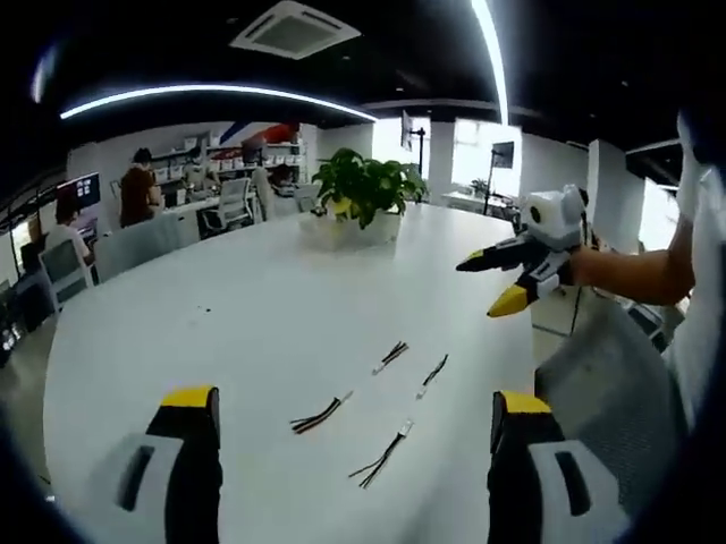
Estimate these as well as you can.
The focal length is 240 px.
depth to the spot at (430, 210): 1.602 m.
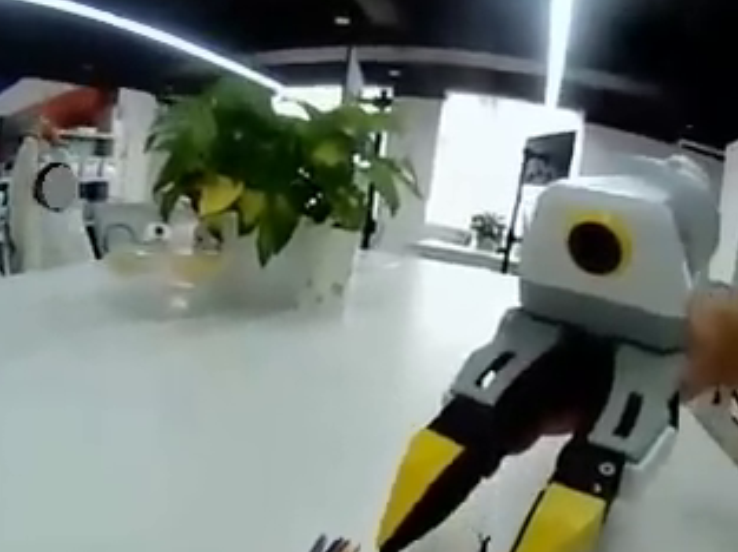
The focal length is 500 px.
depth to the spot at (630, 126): 5.126 m.
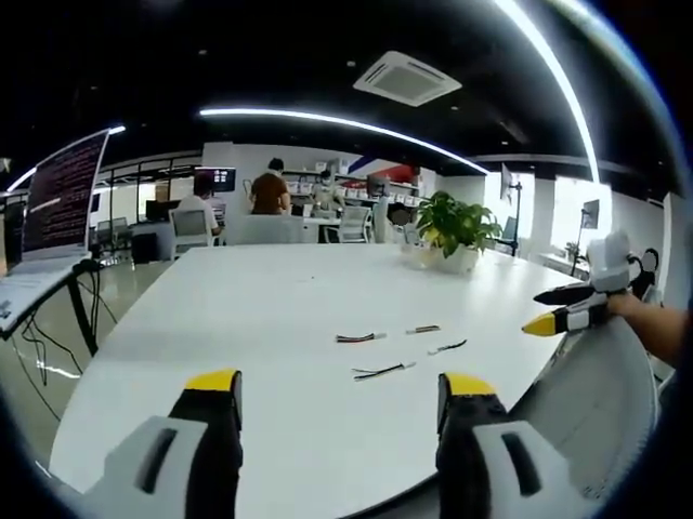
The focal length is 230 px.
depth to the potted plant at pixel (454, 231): 0.798 m.
